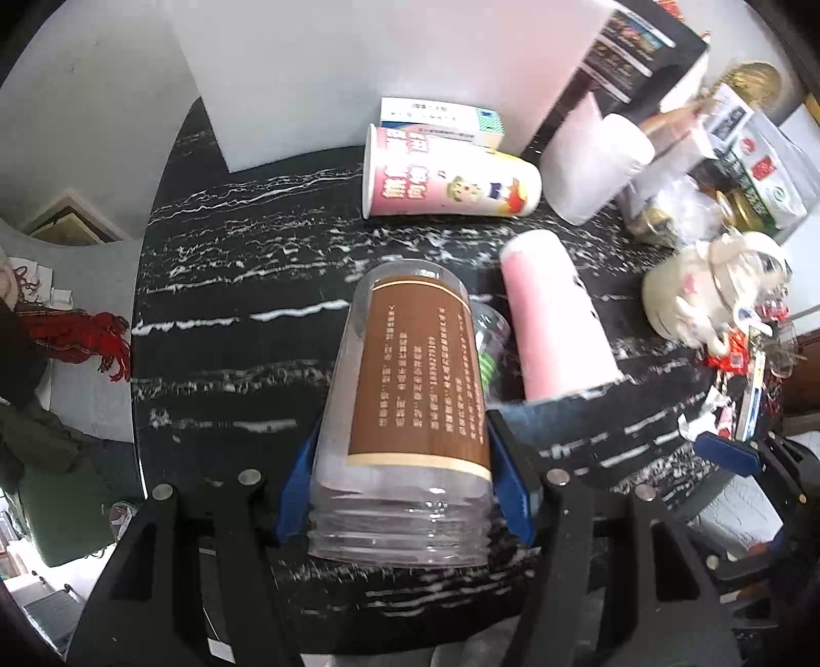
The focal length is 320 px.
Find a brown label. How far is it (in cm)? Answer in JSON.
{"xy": [419, 401], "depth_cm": 8.9}
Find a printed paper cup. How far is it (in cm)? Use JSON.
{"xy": [414, 174], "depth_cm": 23.3}
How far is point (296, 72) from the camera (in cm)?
20.0
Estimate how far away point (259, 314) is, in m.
0.266
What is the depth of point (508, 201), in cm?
26.6
